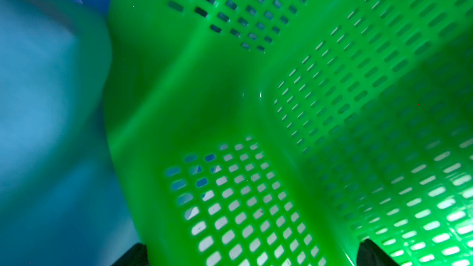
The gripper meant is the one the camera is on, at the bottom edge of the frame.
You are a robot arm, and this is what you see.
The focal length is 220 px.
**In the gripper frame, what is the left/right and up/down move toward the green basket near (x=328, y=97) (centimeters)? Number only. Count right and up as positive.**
(5.5, 3.9)

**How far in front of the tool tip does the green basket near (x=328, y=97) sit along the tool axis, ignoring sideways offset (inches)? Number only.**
3.2

